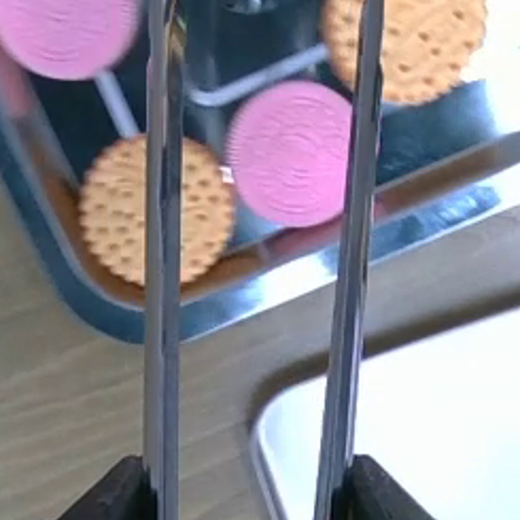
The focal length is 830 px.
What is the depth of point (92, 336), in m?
0.284
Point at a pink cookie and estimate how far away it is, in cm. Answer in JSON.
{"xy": [291, 151], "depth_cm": 25.9}
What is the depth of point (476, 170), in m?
0.265
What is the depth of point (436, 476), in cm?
29.9
